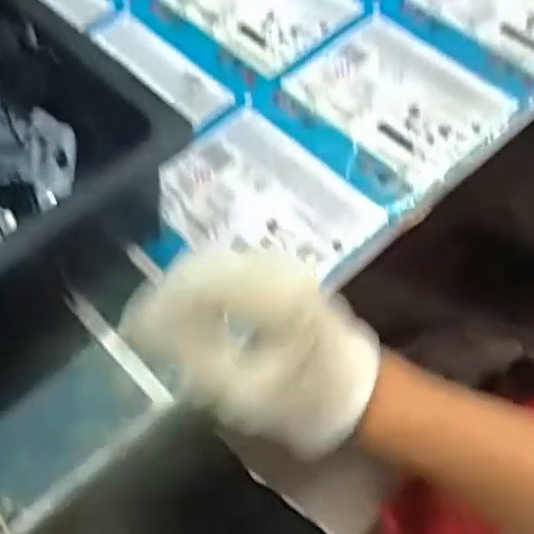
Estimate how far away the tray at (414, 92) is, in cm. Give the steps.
Edge pixels: (331, 43), (471, 151)
Actual size ≈ 12.9 cm
Apparent size = √((471 - 331)² + (151 - 43)²) = 177 px
Focal length ≈ 700 px
Distance from the camera = focal length · actual size / apparent size = 700 · 12.9 / 177 = 51.0 cm
